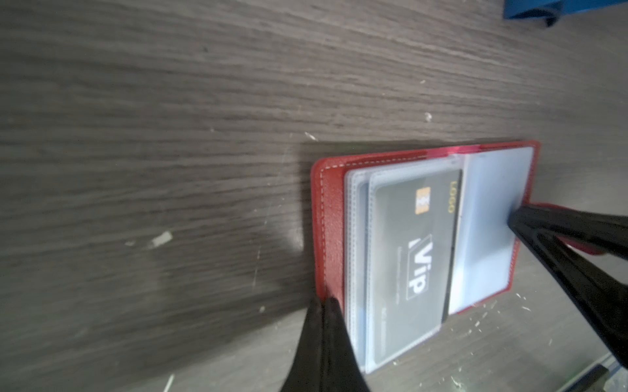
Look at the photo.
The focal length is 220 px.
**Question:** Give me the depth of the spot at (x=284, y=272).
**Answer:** About 93 millimeters from the camera.

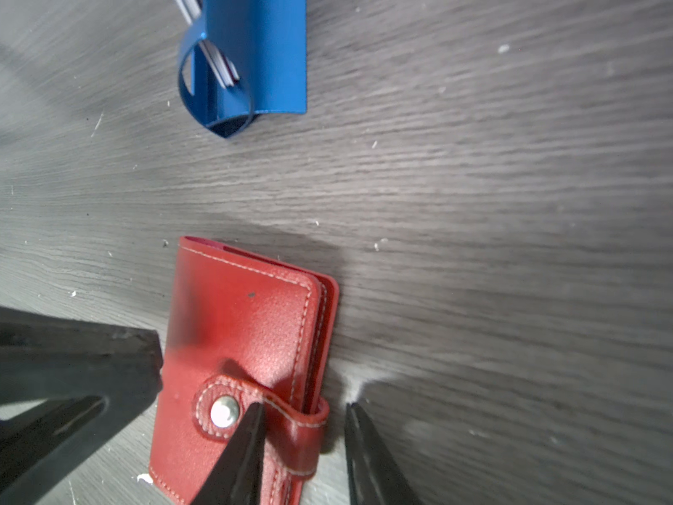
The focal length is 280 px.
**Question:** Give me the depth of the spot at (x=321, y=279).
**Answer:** About 100 millimeters from the camera.

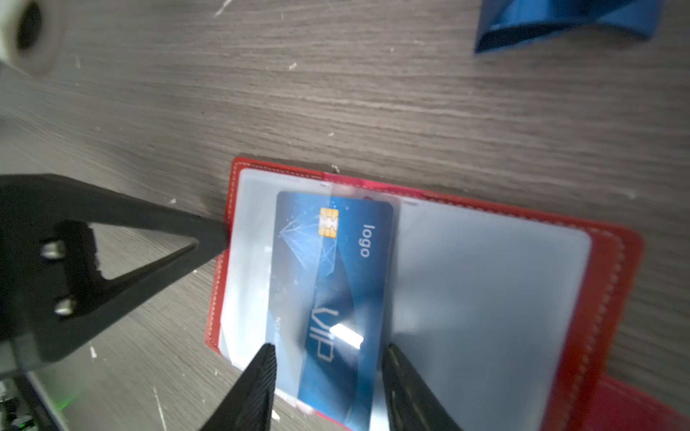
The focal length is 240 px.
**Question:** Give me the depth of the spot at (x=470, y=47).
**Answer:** About 83 millimeters from the camera.

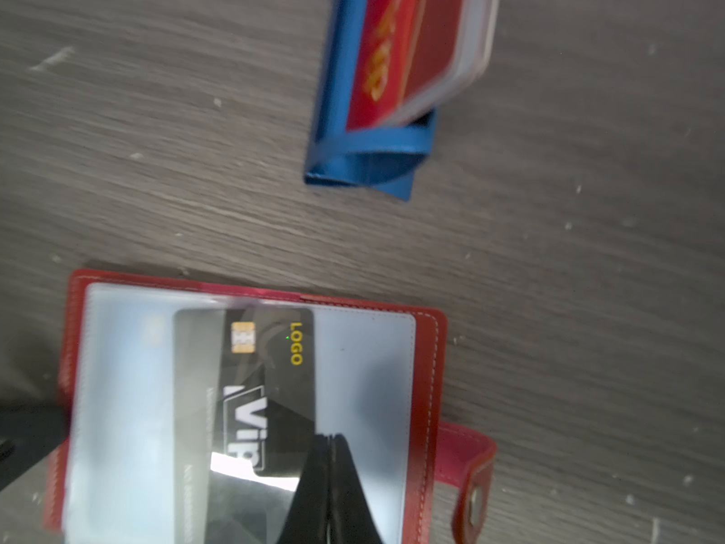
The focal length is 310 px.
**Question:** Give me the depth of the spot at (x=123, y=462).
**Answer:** About 114 millimeters from the camera.

